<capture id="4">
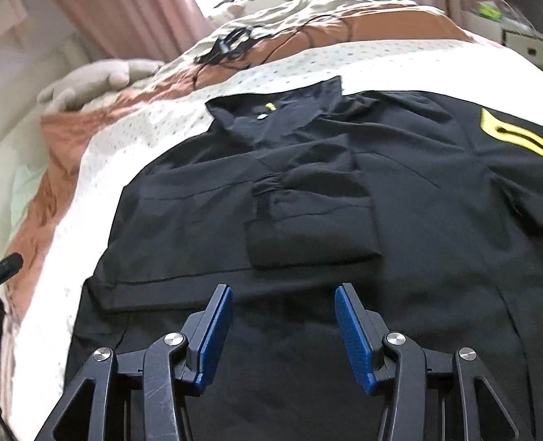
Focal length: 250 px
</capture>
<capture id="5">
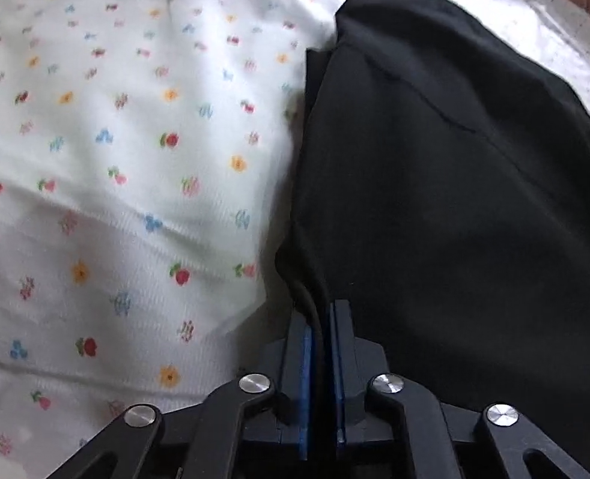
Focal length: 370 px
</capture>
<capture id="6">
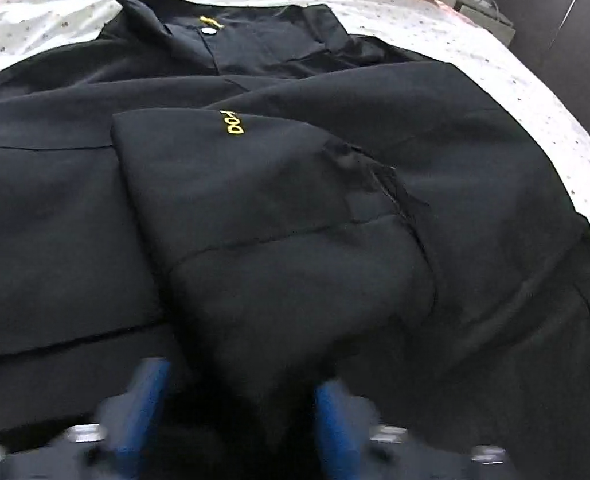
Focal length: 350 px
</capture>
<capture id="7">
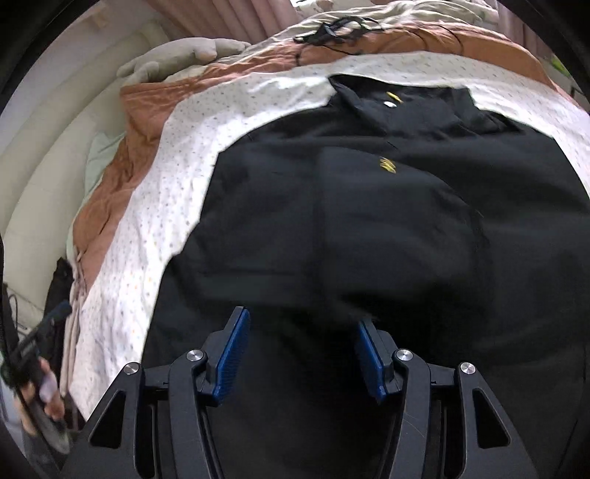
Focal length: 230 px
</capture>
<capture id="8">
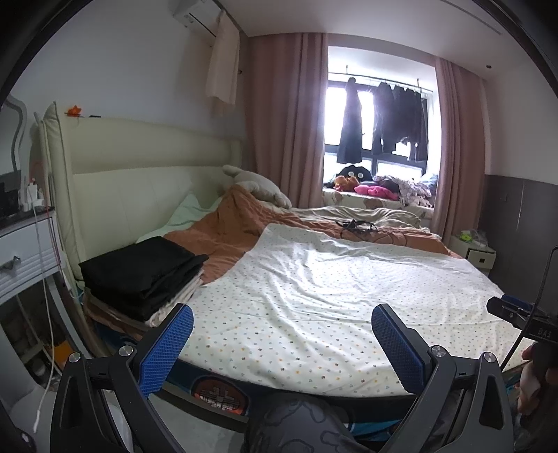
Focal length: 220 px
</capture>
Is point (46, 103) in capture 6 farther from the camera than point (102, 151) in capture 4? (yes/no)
No.
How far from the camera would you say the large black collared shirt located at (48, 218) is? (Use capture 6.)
14.9cm.
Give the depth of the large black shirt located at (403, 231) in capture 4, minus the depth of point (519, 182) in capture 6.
-4.4cm.
